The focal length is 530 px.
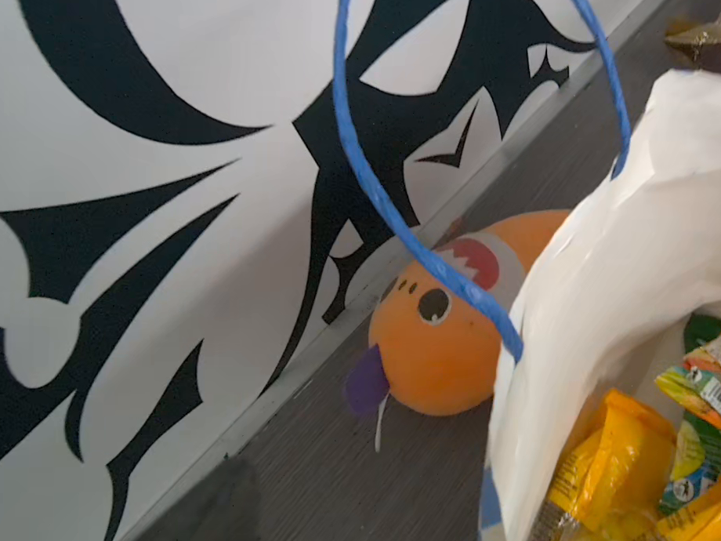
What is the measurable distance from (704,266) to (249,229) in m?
0.297

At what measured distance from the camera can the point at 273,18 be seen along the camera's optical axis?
31.0 cm

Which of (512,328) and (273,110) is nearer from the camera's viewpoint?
(512,328)

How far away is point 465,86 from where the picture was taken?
0.447 meters

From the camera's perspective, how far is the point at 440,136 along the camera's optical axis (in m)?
0.466

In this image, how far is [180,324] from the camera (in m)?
0.403

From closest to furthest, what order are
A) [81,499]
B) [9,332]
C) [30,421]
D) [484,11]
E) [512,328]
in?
[512,328]
[9,332]
[30,421]
[484,11]
[81,499]

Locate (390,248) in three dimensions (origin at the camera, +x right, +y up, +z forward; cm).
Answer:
(3.2, 2.1, 50.4)

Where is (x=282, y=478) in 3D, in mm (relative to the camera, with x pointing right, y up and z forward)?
(-50, -142, 443)

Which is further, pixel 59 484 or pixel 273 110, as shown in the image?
pixel 59 484

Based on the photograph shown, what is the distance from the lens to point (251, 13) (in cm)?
30.0

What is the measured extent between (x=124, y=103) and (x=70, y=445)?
0.715 feet

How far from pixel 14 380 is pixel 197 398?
0.125 metres

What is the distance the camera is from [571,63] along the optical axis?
53.5 cm

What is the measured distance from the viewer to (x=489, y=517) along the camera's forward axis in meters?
0.135

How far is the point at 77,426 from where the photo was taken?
0.397m

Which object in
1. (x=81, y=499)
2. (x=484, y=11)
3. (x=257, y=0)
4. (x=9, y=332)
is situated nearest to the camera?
(x=257, y=0)

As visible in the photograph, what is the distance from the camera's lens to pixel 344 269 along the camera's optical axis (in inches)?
18.80

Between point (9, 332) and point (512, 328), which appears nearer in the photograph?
point (512, 328)

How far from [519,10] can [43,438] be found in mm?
448

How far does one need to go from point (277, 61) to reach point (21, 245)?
0.503 feet

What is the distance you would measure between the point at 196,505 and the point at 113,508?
413 millimetres

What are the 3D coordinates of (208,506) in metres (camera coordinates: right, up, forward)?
(-0.021, -0.033, 0.095)
